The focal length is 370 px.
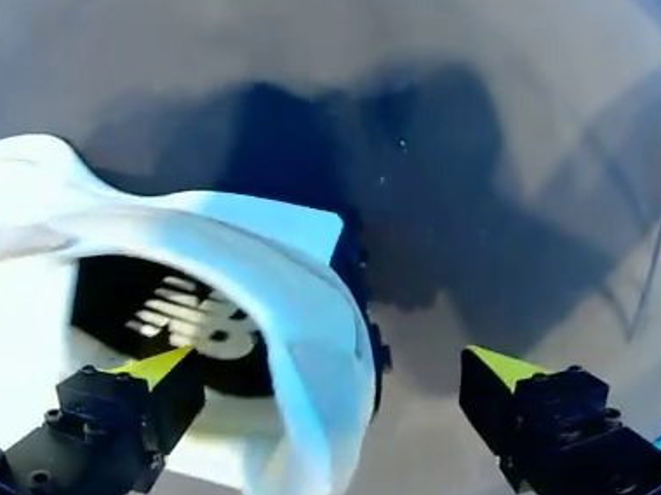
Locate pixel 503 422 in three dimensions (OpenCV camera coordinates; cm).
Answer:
(4.4, 4.6, 7.9)

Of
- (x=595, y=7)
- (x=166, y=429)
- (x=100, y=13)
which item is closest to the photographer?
(x=166, y=429)

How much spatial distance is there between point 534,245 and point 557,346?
3.07 inches

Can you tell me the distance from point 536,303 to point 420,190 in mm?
104

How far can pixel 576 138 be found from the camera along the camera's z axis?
175 mm

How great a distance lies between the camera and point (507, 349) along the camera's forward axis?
20.0 centimetres

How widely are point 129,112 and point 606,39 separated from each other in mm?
292

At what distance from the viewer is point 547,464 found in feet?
0.178

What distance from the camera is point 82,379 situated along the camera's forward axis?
0.075 m

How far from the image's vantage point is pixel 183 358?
0.105 metres

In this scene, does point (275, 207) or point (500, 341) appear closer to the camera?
point (275, 207)

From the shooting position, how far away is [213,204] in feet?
0.518

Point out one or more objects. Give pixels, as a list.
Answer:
- shoe [9,224]

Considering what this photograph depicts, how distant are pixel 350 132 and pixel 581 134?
0.143 metres

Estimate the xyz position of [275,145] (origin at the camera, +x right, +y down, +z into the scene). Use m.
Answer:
(-0.025, -0.047, 0.163)

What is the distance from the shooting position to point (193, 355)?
0.113 meters

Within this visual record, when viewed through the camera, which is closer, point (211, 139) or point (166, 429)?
point (166, 429)

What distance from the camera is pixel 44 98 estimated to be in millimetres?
143
